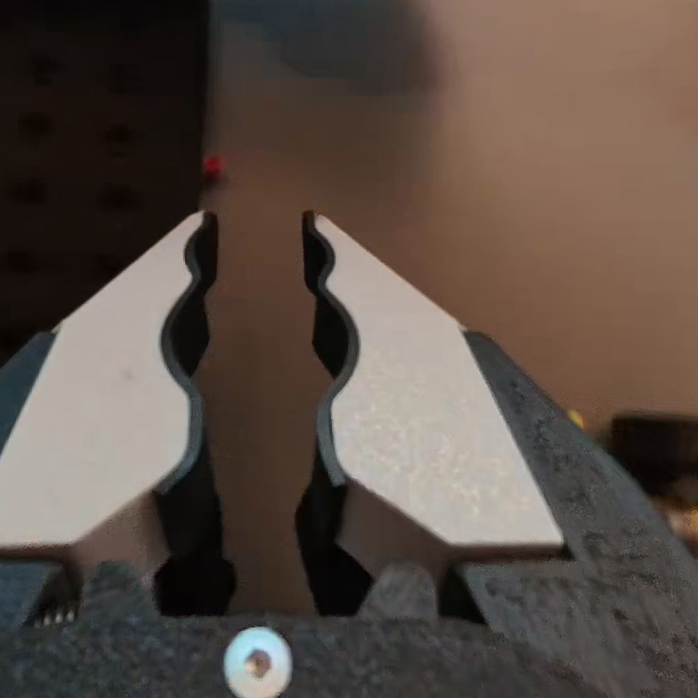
> Distance from camera: which is greater, point (12, 131) or point (643, 274)?
Point (643, 274).
> Distance from camera: which is greater, point (667, 179) or point (227, 147)?
Point (667, 179).
> Please tell me the depth of point (305, 349) as seen from the camera. A rough figure will do.
About 18 cm.
> Estimate, in the real 3D scene, the distance from point (12, 131) to point (227, 147). A rough figure will do.
About 7 cm.
> At what distance from the camera does point (402, 217) appear? A rough figure will do.
About 20 cm.
